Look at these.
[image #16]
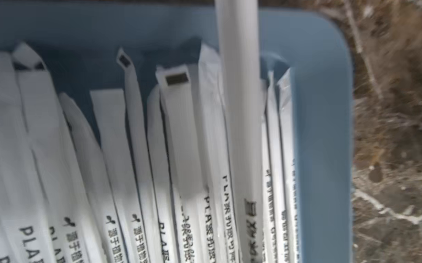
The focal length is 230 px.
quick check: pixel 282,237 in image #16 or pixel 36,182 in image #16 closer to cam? The closer one is pixel 36,182 in image #16.
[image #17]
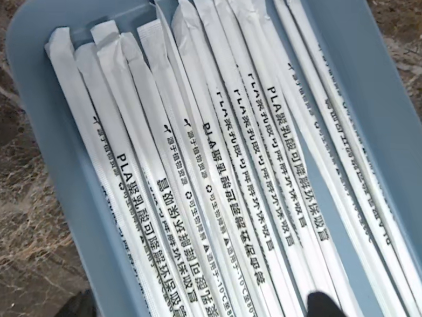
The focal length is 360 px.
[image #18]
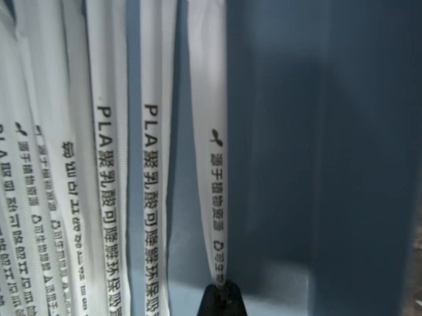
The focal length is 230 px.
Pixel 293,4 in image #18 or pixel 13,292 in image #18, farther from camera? Pixel 13,292 in image #18 is further.
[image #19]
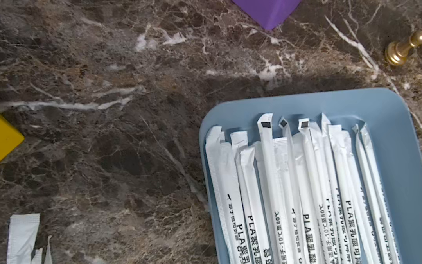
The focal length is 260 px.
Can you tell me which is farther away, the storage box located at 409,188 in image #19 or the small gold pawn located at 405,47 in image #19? Looks like the small gold pawn.
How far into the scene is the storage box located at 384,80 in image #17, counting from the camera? 20.7 centimeters or so.
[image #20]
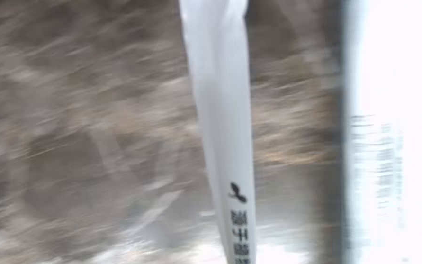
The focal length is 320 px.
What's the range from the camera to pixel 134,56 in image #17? It's about 20.3 centimeters away.
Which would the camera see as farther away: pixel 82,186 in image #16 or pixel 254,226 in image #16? Pixel 82,186 in image #16 is the farther one.
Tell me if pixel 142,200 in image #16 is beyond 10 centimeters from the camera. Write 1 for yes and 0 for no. 1
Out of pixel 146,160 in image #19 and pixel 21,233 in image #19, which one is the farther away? Pixel 146,160 in image #19 is further.
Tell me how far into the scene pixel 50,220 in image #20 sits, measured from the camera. That's 20.6 centimeters.
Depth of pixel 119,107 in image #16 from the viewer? Depth: 11.7 centimeters.
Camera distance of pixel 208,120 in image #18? 8.3 centimeters, roughly.
